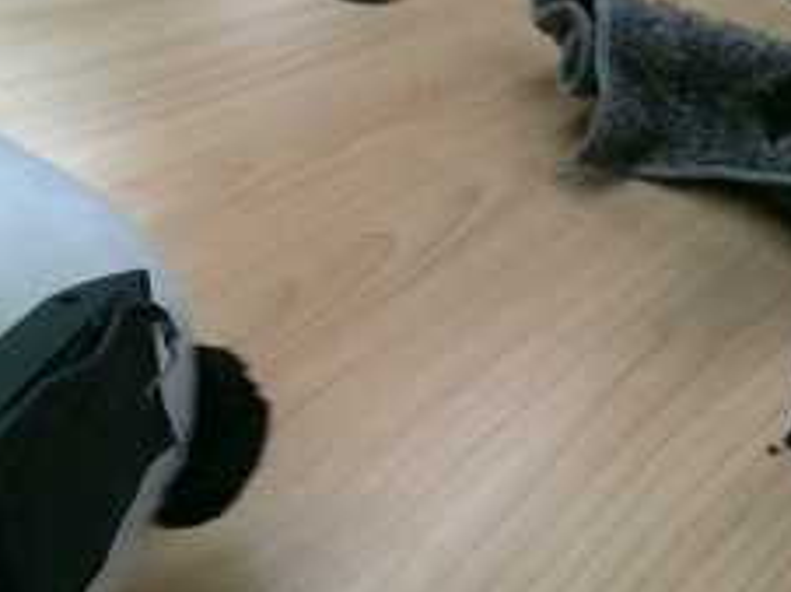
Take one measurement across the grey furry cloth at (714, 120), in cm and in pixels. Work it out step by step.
True size ≈ 6.7 cm
Endpoints: (692, 179), (749, 29)
Size in pixels = √((749 - 692)² + (179 - 29)²) = 160 px
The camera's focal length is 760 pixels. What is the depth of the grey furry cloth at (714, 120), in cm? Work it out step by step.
Distance = focal length · true size / size in pixels = 760 · 6.7 / 160 = 31.8 cm
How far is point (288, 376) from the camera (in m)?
0.231
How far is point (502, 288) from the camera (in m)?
0.269
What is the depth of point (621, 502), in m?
0.216
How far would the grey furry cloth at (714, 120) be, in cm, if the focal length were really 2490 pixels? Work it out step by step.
Distance = focal length · true size / size in pixels = 2490 · 6.7 / 160 = 104.3 cm
